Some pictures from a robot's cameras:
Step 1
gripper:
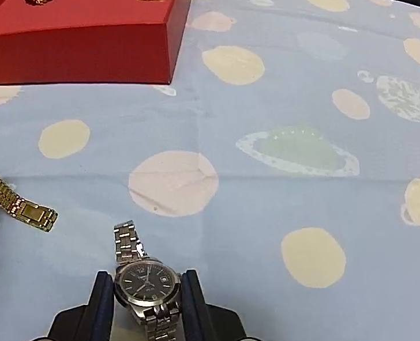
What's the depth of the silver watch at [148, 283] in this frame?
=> 11.3 cm
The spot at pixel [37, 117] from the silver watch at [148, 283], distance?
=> 16.7 cm
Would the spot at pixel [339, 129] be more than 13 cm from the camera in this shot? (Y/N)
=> Y
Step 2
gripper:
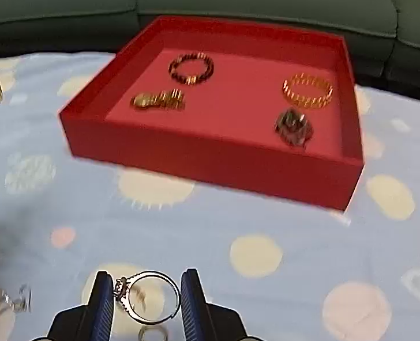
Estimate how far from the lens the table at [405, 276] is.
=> 21.6 cm
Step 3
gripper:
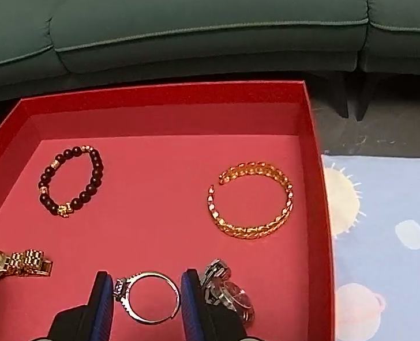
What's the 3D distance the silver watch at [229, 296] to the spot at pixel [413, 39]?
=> 71.8 cm
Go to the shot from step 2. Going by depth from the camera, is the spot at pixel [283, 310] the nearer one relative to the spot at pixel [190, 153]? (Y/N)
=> Y
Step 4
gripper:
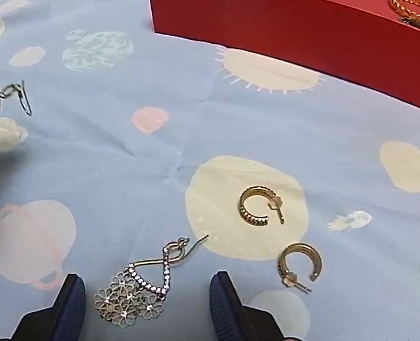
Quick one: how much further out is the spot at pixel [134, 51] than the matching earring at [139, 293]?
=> 9.9 cm
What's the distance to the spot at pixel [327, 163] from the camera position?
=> 16.4 cm
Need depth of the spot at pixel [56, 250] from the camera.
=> 13.4 cm
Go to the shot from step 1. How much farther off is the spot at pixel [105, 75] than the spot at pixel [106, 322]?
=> 14.6 cm
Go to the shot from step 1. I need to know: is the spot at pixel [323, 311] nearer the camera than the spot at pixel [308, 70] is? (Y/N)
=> Y
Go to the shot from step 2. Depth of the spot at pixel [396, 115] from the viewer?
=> 35.9 cm
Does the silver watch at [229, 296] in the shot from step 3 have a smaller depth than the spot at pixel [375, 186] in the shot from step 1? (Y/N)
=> Y
